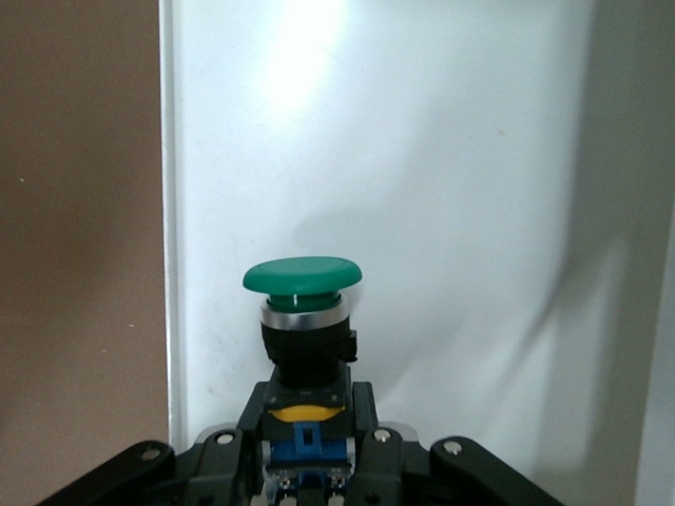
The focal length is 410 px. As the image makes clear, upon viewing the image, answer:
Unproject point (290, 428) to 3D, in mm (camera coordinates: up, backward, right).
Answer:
(-56, -130, -16)

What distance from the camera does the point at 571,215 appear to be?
0.687 feet

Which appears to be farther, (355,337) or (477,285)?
(477,285)

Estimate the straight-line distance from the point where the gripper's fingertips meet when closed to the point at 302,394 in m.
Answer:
0.037

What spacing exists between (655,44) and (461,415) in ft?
0.698

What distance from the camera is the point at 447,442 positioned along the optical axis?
11.0 cm

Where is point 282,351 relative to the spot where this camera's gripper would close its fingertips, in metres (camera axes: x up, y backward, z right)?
(0.028, 0.029, -0.008)

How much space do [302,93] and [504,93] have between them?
0.101m

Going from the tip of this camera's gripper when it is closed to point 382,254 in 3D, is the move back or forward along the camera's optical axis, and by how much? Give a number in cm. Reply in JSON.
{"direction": "forward", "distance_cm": 4.9}

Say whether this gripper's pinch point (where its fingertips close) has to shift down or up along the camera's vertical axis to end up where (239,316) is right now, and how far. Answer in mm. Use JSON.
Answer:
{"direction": "up", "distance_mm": 27}

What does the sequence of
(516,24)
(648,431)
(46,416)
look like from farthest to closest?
(46,416)
(648,431)
(516,24)

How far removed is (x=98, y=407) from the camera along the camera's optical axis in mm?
264

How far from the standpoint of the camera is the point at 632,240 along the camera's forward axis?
0.691ft

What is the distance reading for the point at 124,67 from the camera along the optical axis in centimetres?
23.7

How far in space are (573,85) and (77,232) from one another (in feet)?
0.958

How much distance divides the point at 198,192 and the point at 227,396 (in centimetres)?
11.1

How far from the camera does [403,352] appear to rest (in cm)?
22.1

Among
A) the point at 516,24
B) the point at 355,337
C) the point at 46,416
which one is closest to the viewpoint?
the point at 355,337

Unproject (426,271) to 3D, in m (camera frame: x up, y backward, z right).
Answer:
(-0.009, -0.214, 0.045)

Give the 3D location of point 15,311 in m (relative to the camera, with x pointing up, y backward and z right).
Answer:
(-0.036, -0.257, -0.206)

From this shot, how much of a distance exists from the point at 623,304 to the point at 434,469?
16.9 cm

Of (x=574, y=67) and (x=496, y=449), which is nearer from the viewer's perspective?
(x=574, y=67)

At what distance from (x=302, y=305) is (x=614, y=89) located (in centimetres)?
19.0

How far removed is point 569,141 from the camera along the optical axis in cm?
20.4

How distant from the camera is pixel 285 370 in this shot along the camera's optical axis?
135 mm

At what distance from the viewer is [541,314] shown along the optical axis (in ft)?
0.713

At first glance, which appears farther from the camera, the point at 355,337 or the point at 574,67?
the point at 574,67
